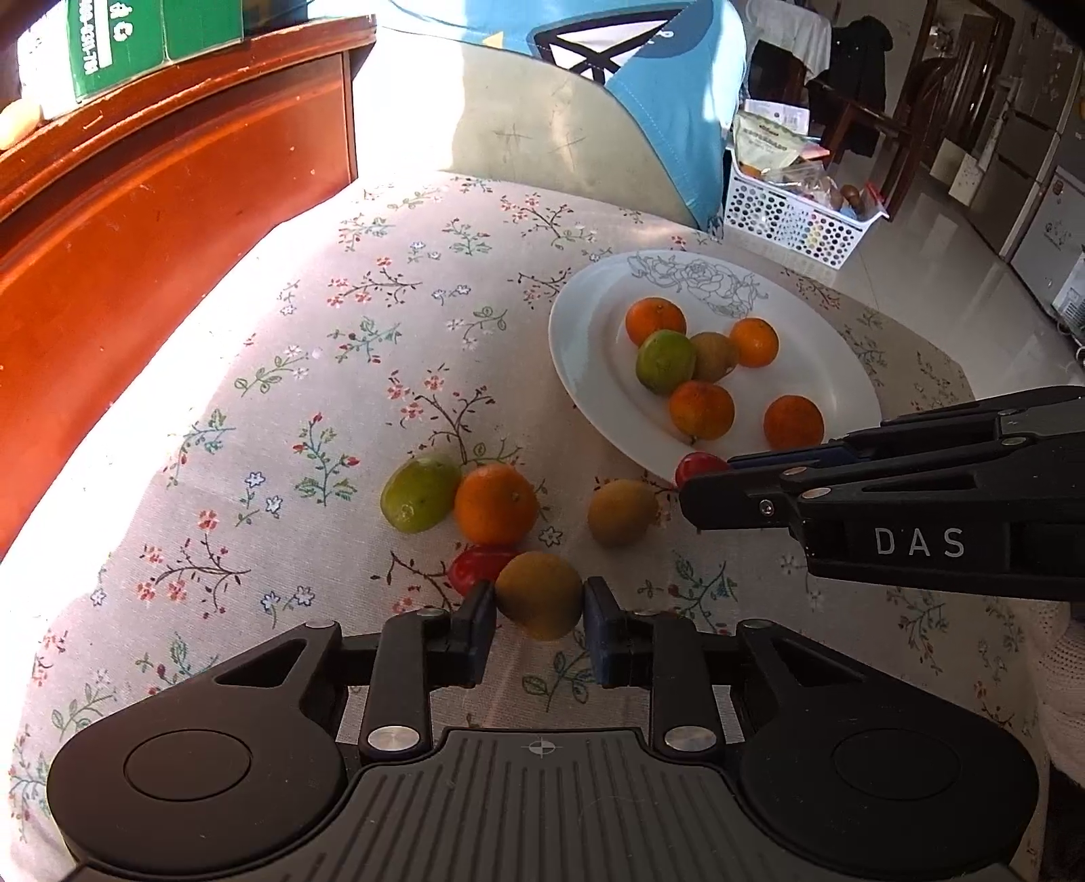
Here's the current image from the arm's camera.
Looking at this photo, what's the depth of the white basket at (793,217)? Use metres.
1.015

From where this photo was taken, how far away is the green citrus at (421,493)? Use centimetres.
18.8

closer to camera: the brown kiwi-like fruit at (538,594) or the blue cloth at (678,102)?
brown kiwi-like fruit

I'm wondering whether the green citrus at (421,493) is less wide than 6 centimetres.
Yes

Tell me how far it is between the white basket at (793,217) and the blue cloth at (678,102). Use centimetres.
95.6

